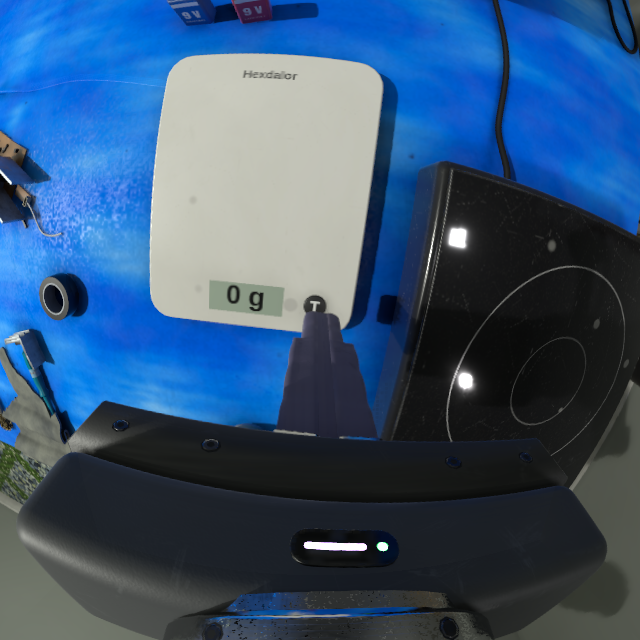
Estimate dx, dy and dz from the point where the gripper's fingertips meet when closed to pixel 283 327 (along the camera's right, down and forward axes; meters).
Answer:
(-0.029, 0.000, 0.051)

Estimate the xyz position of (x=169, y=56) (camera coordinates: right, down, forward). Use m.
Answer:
(-0.129, -0.226, 0.193)

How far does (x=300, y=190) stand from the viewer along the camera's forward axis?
0.732ft

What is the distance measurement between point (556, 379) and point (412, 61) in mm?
297

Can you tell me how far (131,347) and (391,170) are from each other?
28.7 centimetres

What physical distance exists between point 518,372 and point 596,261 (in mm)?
115

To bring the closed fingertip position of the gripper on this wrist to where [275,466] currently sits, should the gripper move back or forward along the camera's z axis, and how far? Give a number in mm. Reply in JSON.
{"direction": "back", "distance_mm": 143}

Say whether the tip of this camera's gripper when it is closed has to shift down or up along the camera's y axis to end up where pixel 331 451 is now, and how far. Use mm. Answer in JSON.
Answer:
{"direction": "down", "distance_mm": 24}

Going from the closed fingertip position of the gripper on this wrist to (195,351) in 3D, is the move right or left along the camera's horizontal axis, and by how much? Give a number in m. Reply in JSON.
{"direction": "left", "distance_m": 0.115}

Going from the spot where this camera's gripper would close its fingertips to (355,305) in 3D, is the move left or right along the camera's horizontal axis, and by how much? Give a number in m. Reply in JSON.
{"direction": "right", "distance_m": 0.030}

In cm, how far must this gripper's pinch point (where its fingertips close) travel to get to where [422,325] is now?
6.9

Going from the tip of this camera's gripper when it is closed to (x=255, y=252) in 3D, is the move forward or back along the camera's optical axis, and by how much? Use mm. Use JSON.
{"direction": "forward", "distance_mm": 30}

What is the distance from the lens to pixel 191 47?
19.1cm

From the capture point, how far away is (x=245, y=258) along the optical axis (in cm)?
24.0

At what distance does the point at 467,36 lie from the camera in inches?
7.39

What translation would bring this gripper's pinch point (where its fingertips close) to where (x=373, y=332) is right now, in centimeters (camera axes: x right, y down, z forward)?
(4.7, 0.5, 7.3)

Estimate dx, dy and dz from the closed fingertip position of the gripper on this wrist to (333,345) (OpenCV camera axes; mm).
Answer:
(7, 6, -52)

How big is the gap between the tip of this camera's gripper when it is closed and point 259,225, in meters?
0.09

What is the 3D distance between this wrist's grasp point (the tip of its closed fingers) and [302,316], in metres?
0.05

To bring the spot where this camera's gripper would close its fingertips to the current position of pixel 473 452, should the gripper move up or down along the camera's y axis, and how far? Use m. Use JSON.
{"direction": "down", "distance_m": 0.029}
